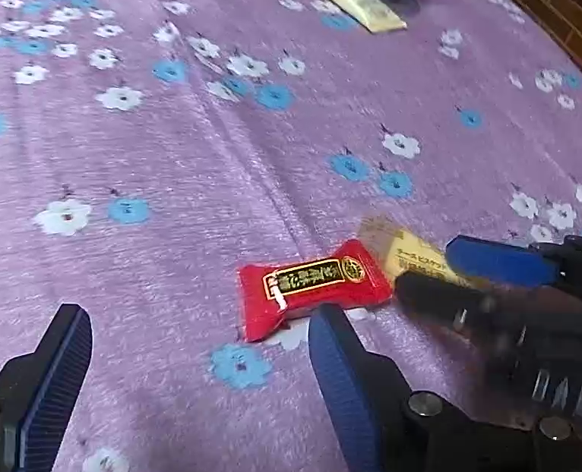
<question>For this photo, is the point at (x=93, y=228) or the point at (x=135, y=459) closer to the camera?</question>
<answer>The point at (x=135, y=459).</answer>
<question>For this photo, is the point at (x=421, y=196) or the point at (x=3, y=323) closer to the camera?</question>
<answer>The point at (x=3, y=323).</answer>
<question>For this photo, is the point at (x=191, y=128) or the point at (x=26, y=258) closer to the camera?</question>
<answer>The point at (x=26, y=258).</answer>
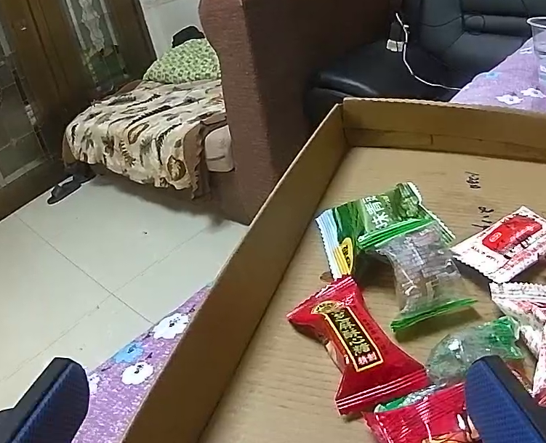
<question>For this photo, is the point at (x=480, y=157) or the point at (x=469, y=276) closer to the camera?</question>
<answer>The point at (x=469, y=276).</answer>
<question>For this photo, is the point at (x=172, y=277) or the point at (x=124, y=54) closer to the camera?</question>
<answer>The point at (x=172, y=277).</answer>
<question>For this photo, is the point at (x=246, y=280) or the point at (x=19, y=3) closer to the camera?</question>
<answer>The point at (x=246, y=280).</answer>
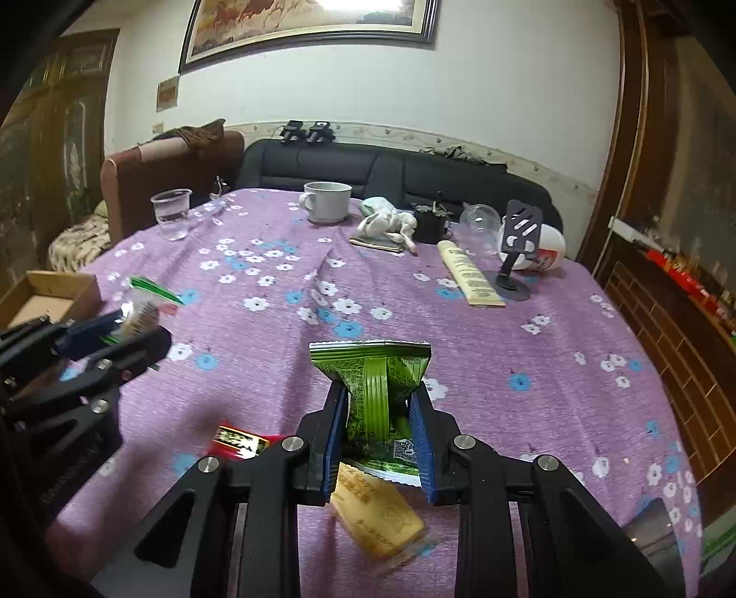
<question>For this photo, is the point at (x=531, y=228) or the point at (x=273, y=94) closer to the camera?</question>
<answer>The point at (x=531, y=228).</answer>
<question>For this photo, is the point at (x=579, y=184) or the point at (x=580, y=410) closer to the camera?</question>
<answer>The point at (x=580, y=410).</answer>
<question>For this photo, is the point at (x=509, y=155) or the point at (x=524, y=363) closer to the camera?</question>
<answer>The point at (x=524, y=363).</answer>
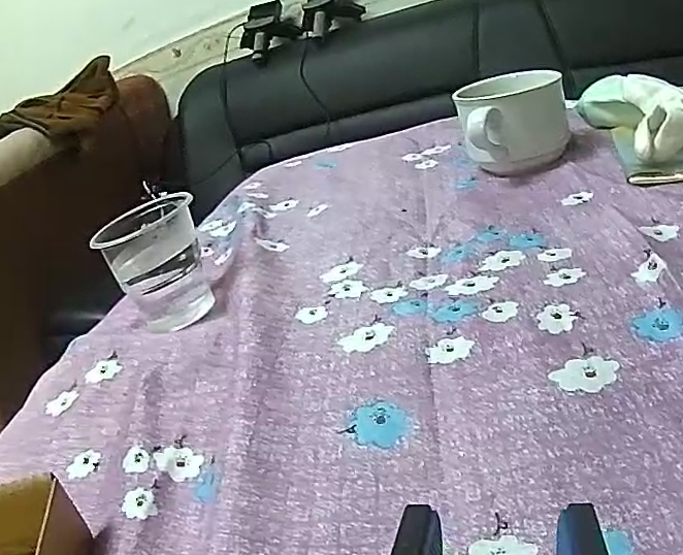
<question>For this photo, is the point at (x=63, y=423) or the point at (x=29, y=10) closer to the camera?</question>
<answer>The point at (x=63, y=423).</answer>
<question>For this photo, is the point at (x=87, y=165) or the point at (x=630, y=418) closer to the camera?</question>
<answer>The point at (x=630, y=418).</answer>
